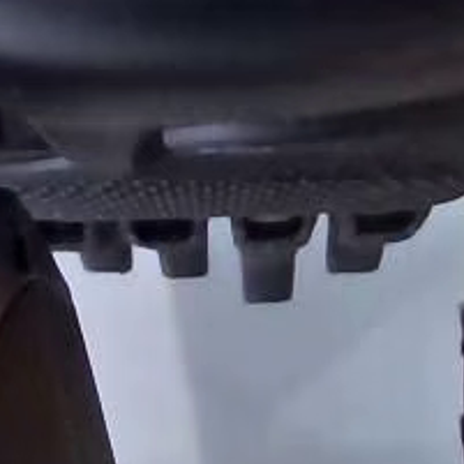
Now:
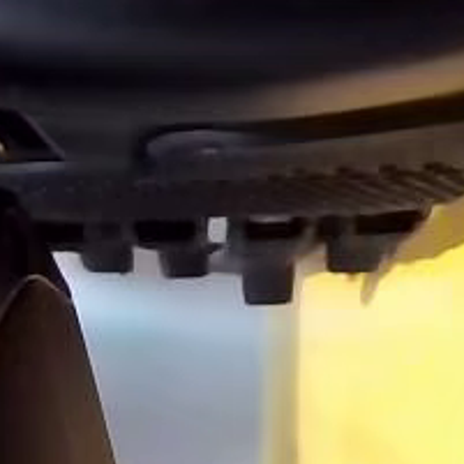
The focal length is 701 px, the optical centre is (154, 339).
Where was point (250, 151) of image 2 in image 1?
on the gripper
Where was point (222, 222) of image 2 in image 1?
on the gripper
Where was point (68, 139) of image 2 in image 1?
on the gripper
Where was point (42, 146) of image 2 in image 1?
on the gripper
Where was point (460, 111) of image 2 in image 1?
on the gripper
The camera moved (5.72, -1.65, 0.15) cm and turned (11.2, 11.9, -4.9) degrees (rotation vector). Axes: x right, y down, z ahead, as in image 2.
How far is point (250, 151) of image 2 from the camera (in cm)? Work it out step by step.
In image 1: it moves with the camera, so can't triangulate
Estimated depth ~ 6.8 cm
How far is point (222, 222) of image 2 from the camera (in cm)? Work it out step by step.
In image 1: it moves with the camera, so can't triangulate
Estimated depth ~ 11.0 cm
